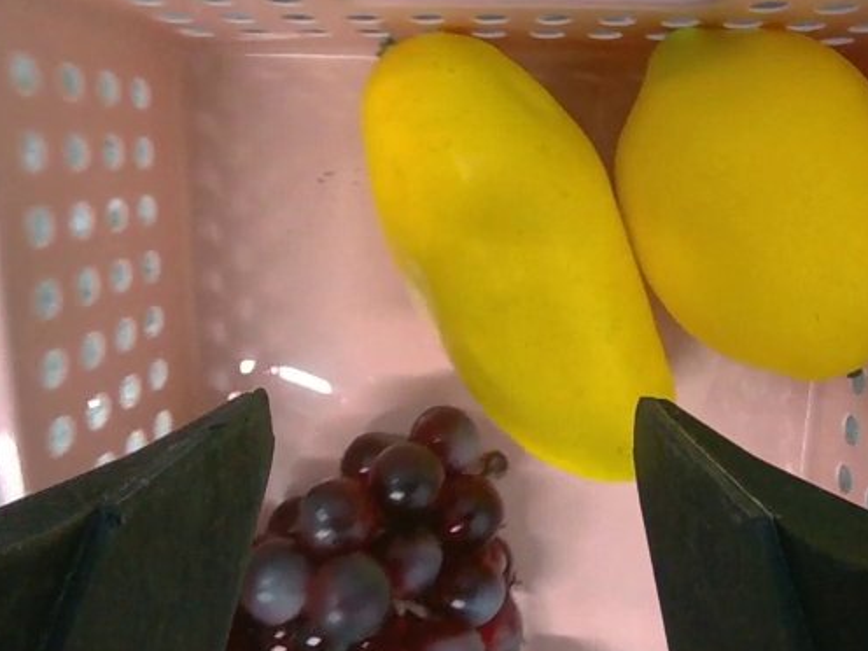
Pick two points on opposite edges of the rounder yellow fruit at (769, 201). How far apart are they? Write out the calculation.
Actual span ≈ 7.7 cm
Endpoints: (763, 366), (776, 32)
Span in pixels = √((776 - 763)² + (366 - 32)²) = 334 px
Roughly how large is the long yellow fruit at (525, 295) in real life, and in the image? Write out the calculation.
Actual span ≈ 11.1 cm
Endpoints: (439, 34), (586, 476)
Span in pixels = √((586 - 439)² + (476 - 34)²) = 466 px
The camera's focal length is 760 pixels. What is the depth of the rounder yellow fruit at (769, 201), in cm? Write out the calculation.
Distance = focal length × actual span / span in pixels = 760 × 7.7 / 334 = 17.5 cm
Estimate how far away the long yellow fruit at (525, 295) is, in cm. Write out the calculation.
Distance = focal length × actual span / span in pixels = 760 × 11.1 / 466 = 18.1 cm
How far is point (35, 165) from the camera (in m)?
0.148
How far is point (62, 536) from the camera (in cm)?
7.8
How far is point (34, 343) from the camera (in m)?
0.151
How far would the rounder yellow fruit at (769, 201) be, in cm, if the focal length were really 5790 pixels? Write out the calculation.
Distance = focal length × actual span / span in pixels = 5790 × 7.7 / 334 = 133.5 cm
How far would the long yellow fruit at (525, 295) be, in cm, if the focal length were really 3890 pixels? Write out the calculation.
Distance = focal length × actual span / span in pixels = 3890 × 11.1 / 466 = 92.7 cm
